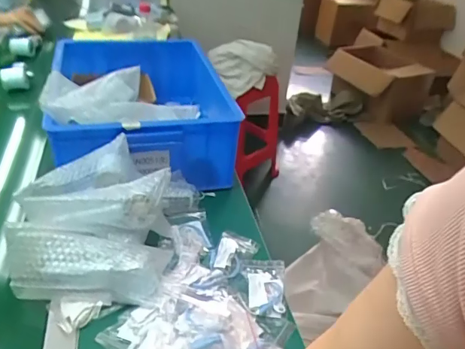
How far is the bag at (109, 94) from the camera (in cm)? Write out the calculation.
Endpoints: (46, 113), (196, 105)
Actual size ~ 26.8 cm
Apparent size = sqrt((196 - 46)**2 + (113 - 105)**2) = 150 px
Focal length ~ 430 px
Distance = focal length * actual size / apparent size = 430 * 26.8 / 150 = 76.8 cm
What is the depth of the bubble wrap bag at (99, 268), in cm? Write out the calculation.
Endpoints: (6, 257), (159, 286)
Actual size ~ 21.9 cm
Apparent size = sqrt((159 - 6)**2 + (286 - 257)**2) = 156 px
Distance = focal length * actual size / apparent size = 430 * 21.9 / 156 = 60.4 cm
